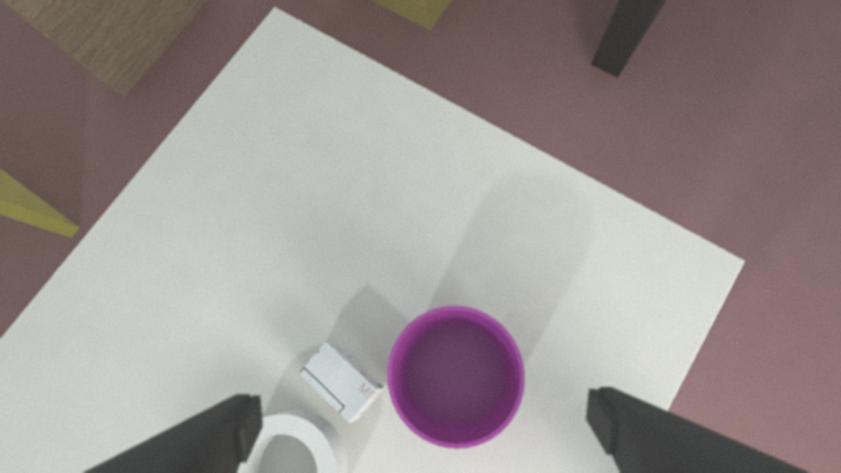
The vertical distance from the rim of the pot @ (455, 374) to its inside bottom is 0.098 m.
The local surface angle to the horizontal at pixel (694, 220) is 0°.
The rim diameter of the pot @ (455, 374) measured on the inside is 0.111 m.
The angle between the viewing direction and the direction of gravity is 16°.
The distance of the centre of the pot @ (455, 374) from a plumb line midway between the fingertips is 0.007 m.
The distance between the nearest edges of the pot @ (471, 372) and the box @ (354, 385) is 0.019 m.
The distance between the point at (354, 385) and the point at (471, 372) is 0.124 m.
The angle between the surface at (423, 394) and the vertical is 90°.
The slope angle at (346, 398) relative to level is 0°.
